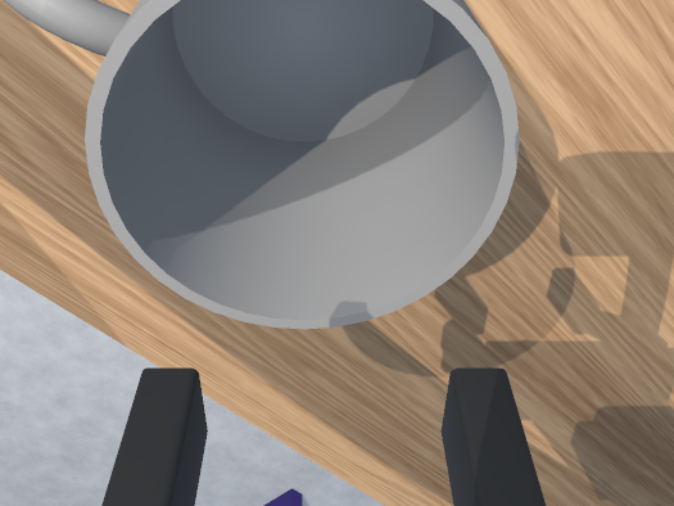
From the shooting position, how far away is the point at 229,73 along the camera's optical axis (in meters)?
0.222

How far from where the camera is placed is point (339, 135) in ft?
0.778

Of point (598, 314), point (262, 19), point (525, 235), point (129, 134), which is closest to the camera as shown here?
point (129, 134)

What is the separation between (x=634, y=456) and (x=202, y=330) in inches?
9.47

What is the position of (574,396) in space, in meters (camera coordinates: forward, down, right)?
(0.333, 0.070, 0.116)

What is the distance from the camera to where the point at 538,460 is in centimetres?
36.3

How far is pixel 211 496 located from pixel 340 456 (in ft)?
4.588

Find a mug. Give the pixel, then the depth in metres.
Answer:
(284, 116), 0.232 metres

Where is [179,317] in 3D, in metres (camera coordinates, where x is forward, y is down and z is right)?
(0.291, 0.028, -0.068)

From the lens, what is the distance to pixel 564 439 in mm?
353

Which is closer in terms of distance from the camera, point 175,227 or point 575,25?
point 175,227

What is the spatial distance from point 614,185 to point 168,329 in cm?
19.3

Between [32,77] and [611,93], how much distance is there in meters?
0.198

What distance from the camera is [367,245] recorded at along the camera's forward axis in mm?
183

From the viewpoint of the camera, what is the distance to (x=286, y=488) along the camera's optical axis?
162.5 cm

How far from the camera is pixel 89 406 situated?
1421 millimetres

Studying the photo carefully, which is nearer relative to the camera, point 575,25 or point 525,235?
point 575,25

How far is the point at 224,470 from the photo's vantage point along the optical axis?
5.159 ft
